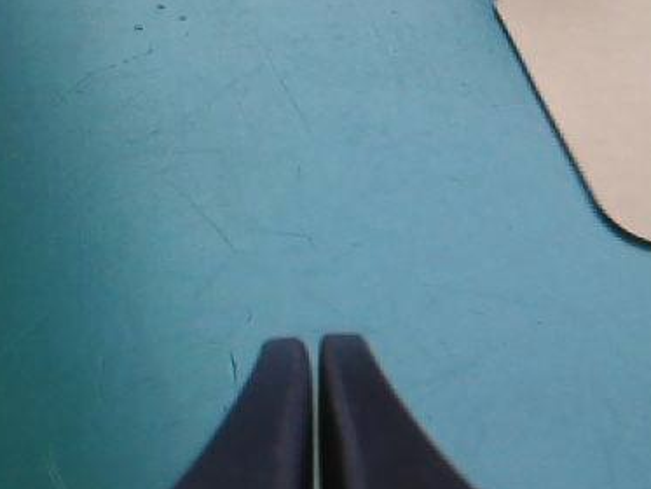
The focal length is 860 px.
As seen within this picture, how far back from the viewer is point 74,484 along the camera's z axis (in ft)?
0.720

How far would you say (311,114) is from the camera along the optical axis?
273 mm

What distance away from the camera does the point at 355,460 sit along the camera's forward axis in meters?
0.086

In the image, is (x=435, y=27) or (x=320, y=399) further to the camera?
(x=435, y=27)

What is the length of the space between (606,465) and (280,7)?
0.174m

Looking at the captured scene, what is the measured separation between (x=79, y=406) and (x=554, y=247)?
0.144m

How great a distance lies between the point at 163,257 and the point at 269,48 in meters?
0.082

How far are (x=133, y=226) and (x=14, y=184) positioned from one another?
38 millimetres

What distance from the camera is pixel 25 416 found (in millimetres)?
225

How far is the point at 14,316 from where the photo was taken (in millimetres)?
236

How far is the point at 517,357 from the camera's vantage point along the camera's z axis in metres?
0.247

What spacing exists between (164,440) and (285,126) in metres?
0.102

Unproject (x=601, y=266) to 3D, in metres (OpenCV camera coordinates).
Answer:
(0.082, 0.006, 0.262)

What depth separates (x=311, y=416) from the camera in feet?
0.329

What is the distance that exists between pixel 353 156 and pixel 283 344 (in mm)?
160

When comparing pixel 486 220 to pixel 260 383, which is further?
pixel 486 220

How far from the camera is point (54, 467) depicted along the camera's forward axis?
22.1 cm

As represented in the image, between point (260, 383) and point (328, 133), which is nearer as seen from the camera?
point (260, 383)

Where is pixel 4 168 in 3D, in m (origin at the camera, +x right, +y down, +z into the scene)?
(-0.095, -0.023, 0.254)

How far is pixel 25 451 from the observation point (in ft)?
0.727

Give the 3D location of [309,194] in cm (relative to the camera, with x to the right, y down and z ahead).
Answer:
(-0.5, -1.5, 26.3)
